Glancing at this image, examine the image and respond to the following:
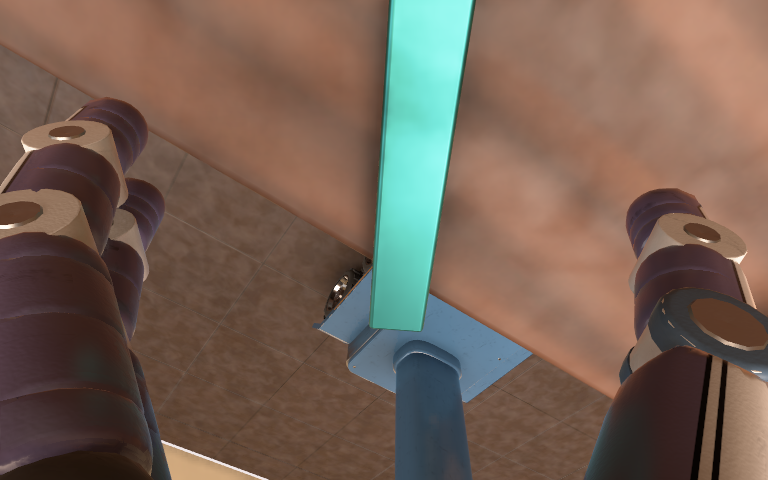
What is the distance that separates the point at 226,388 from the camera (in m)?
1.713

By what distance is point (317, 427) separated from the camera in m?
1.836

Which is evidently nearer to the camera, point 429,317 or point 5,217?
point 5,217

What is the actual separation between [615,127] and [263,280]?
1.328 meters

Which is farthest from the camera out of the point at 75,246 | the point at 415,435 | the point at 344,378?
the point at 344,378

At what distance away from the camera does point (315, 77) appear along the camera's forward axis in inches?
5.92

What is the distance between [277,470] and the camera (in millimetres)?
2043

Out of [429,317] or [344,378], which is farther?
[344,378]

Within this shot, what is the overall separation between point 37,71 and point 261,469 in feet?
5.759

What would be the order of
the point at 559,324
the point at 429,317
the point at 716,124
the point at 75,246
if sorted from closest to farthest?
the point at 75,246 < the point at 716,124 < the point at 559,324 < the point at 429,317

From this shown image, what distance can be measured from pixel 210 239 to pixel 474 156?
1.267 metres

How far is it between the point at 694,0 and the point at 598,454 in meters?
0.137

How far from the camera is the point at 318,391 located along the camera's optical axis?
5.579 feet

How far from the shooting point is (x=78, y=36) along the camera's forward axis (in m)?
0.146

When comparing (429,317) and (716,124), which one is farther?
(429,317)

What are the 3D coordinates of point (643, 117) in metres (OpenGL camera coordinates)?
(0.088, 0.042, -0.154)

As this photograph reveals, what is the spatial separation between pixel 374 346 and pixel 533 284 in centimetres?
98.4

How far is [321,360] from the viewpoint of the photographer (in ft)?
5.244

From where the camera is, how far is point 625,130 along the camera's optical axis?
0.157 metres

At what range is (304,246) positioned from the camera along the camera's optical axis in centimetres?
131.3

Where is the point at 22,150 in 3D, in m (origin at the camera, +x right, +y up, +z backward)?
(-0.935, 0.232, -1.172)

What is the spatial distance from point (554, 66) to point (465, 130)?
0.112 feet

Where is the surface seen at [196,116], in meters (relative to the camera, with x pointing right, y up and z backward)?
(-0.066, 0.044, -0.160)
